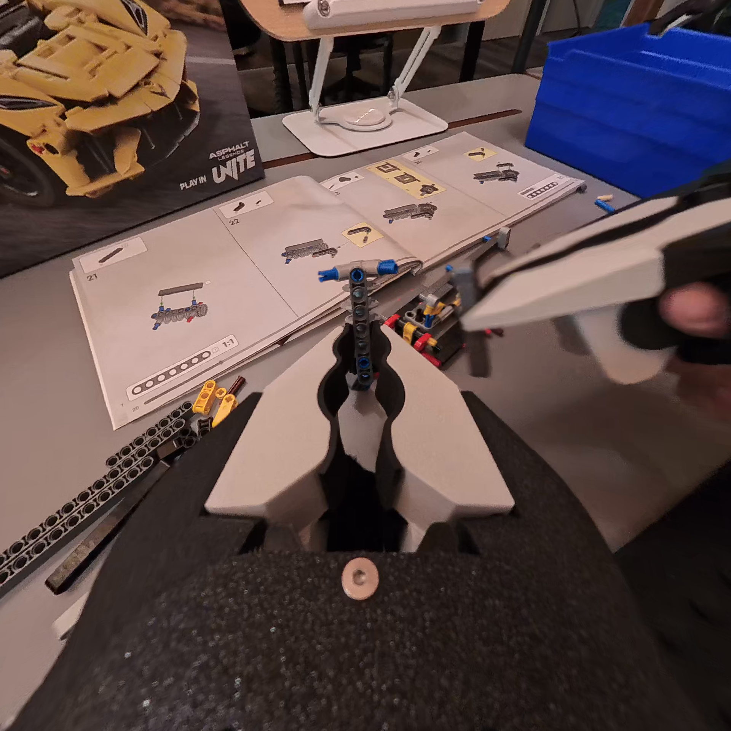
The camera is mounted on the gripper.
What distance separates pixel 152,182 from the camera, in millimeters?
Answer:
307 millimeters
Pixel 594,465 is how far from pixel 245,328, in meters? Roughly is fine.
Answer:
0.25 meters
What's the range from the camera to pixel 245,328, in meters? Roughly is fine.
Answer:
0.24 meters
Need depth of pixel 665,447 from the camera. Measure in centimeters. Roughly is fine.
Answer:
19 centimeters
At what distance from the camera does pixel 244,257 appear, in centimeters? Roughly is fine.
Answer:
29 centimeters
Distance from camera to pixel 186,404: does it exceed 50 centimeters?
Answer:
no
